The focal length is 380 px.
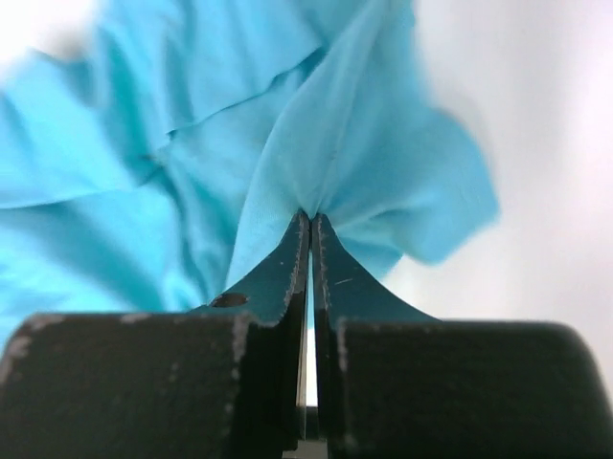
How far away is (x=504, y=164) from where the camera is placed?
18.3 centimetres

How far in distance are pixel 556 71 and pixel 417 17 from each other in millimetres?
68

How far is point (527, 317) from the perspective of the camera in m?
0.203

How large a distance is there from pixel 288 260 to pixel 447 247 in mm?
127

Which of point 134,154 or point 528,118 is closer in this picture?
point 528,118

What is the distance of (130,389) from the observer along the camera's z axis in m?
0.032

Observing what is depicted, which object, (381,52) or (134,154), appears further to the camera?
(134,154)

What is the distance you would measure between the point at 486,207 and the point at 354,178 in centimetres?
7.1

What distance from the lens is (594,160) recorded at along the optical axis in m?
0.173

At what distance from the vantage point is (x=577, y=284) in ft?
0.625

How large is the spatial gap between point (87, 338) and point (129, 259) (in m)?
0.229

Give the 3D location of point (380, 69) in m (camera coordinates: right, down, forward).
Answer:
(0.033, -0.074, 0.176)

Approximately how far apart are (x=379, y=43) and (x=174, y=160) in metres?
0.126

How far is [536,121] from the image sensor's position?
174mm

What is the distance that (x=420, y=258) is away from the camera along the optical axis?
0.665 feet

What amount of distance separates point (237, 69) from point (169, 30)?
0.040 m

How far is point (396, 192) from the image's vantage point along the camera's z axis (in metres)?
0.181

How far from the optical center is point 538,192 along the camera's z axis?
183 millimetres

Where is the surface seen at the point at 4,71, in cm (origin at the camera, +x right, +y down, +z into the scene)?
(-19.7, -9.8, 23.7)

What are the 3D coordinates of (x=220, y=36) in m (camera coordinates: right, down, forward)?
(-0.046, -0.096, 0.189)
